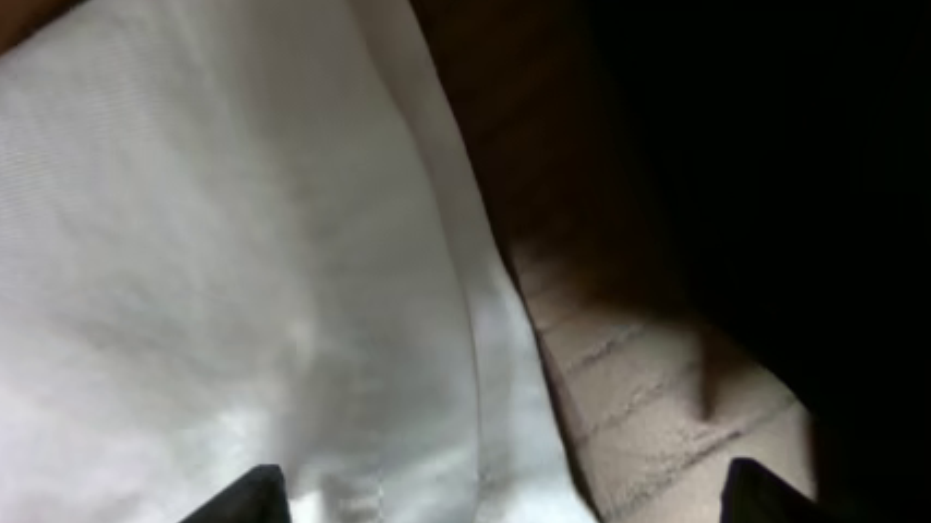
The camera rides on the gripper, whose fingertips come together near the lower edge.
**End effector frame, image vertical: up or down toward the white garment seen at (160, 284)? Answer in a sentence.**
Nudge it up.

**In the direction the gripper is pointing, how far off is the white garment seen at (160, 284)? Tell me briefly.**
Close to 2.1 cm.

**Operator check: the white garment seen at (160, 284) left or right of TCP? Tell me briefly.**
Confirmed: left.

